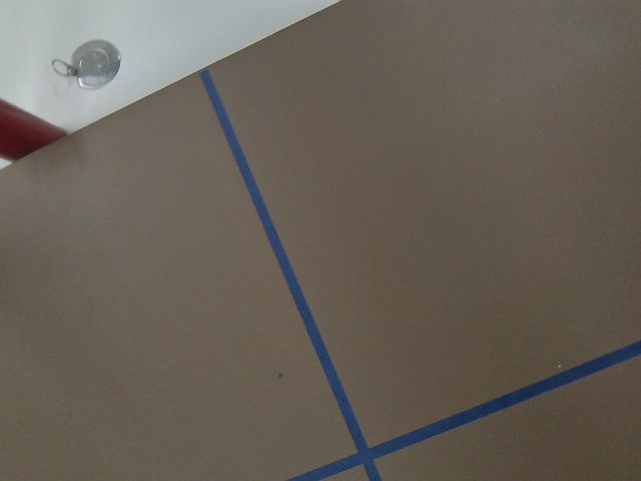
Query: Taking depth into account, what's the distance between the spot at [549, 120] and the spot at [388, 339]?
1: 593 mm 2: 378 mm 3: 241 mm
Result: 3: 241 mm
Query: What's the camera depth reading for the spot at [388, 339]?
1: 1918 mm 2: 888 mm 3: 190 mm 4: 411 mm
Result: 4: 411 mm
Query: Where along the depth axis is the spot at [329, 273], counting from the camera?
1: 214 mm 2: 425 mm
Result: 2: 425 mm
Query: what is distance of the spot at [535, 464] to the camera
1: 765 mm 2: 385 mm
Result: 2: 385 mm
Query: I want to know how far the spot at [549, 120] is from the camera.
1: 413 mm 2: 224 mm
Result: 1: 413 mm
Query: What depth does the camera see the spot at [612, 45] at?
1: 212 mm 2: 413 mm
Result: 2: 413 mm
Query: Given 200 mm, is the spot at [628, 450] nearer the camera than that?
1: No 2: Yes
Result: 1: No
